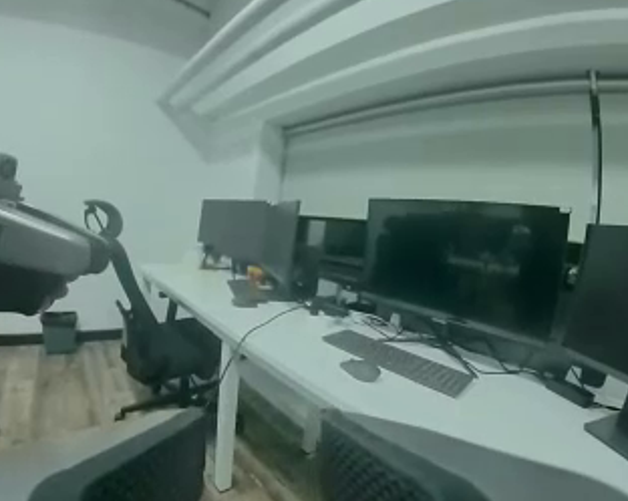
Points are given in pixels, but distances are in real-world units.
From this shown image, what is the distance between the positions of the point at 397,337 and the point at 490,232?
44.8cm

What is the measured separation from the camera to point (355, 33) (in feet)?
4.232

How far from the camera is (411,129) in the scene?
4.756 ft

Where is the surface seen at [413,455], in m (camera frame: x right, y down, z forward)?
(0.030, 0.057, 0.075)

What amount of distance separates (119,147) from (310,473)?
2527mm

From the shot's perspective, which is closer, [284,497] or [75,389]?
[284,497]

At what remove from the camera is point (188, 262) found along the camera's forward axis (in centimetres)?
193.2

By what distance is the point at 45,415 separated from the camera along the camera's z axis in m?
1.090

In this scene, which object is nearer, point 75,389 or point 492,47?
point 492,47

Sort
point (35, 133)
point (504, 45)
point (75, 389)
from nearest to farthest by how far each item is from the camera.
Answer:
point (504, 45), point (75, 389), point (35, 133)

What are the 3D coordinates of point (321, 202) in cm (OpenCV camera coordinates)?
(4.6, -29.6, 186.5)

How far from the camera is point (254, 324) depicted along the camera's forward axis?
0.980 metres

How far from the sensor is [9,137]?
4.686 feet

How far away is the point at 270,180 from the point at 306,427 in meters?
1.569

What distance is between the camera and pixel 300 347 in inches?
33.35

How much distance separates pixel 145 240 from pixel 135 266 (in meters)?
0.231

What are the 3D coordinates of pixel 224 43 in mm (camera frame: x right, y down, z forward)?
(-440, -1112, 1400)

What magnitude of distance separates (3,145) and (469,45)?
2.766m

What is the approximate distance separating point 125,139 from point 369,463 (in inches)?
104.36

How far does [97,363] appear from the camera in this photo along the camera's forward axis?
68.58 inches

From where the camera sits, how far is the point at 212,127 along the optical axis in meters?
2.555

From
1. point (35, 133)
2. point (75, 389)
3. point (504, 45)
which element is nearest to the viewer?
point (504, 45)
